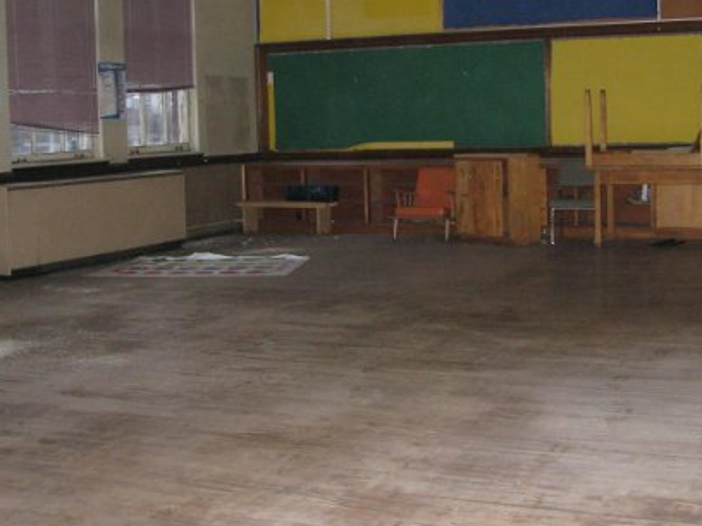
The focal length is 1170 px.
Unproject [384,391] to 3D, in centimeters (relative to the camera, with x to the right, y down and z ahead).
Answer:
(16, 61, 562)

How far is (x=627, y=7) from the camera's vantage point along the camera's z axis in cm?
1142

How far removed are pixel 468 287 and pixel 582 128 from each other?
3722 mm

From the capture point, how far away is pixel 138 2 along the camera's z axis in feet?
37.2

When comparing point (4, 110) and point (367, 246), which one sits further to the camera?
point (367, 246)

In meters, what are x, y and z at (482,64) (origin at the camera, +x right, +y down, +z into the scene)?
(1.37, -2.07, 12.15)

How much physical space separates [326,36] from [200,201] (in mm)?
2288

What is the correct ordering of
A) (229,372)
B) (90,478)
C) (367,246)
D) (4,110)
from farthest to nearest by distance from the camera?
(367,246) > (4,110) > (229,372) > (90,478)

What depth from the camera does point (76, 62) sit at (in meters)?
10.5

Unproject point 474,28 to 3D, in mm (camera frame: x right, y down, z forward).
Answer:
(1280, -2444, 12108)

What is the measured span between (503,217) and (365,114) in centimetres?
226

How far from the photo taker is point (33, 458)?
4710mm

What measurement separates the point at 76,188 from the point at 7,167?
696 millimetres

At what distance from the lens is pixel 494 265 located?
32.5 ft

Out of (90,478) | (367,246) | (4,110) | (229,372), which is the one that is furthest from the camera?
(367,246)

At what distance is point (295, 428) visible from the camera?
5.01 m

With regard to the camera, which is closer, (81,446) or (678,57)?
(81,446)

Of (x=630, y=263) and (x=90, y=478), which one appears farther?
(x=630, y=263)

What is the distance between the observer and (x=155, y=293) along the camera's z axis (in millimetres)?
8849

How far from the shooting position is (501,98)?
1208cm

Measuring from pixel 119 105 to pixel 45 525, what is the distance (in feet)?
25.0

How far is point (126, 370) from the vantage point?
623 cm

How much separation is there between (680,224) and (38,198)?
5.97 meters
